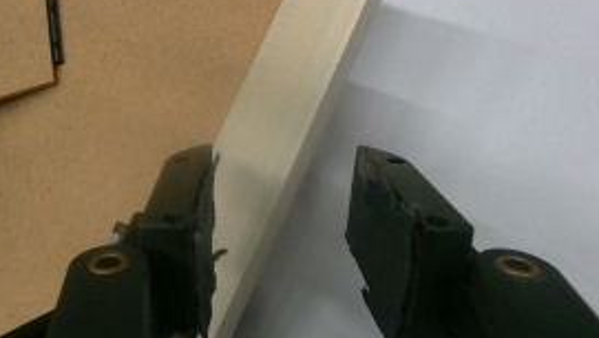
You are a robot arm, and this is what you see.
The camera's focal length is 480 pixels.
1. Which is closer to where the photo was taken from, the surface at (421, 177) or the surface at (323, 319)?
From the camera's viewpoint, the closer of the surface at (421, 177) and the surface at (323, 319) is the surface at (421, 177).
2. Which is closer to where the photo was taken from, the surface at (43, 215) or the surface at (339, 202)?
From the camera's viewpoint, the closer of the surface at (43, 215) and the surface at (339, 202) is the surface at (43, 215).
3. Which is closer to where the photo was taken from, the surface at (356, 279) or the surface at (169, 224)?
From the camera's viewpoint, the closer of the surface at (356, 279) and the surface at (169, 224) is the surface at (169, 224).
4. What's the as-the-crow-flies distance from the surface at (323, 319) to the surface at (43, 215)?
From the surface at (323, 319) to the surface at (43, 215) it is 9.1 cm.
